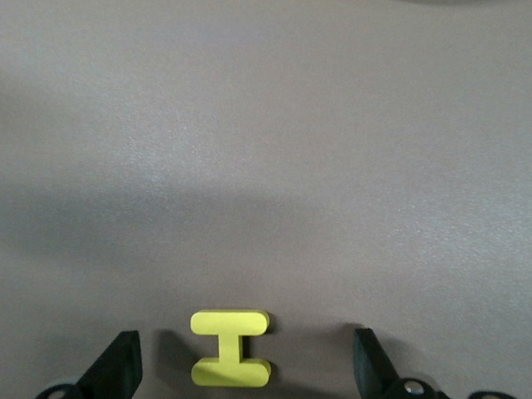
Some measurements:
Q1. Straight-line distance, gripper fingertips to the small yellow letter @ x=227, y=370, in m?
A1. 0.021

